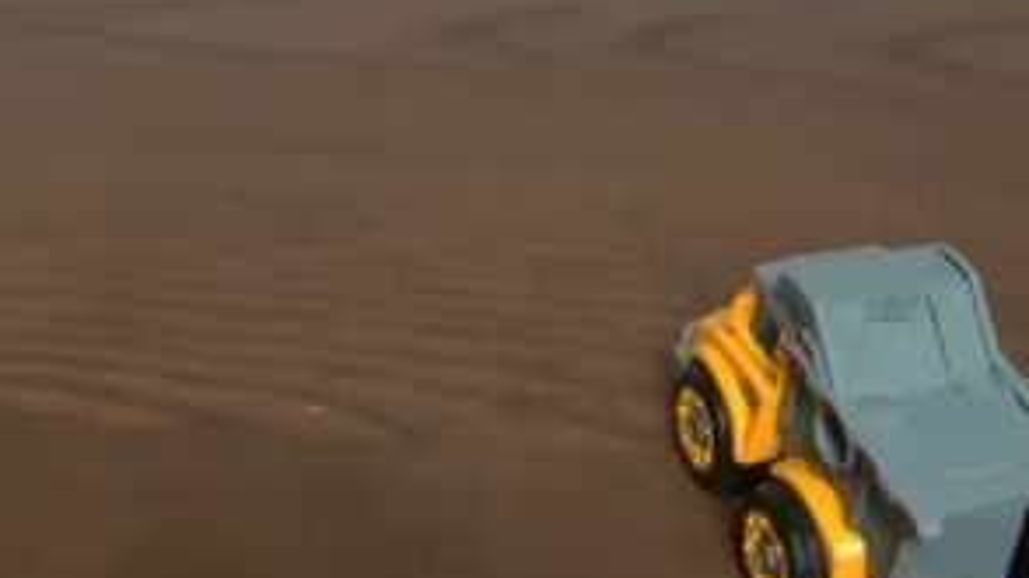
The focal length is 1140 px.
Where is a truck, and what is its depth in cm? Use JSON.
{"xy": [873, 436], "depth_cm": 24.3}
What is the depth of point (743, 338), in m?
0.29
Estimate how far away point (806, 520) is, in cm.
25.5
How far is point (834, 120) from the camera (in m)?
0.47
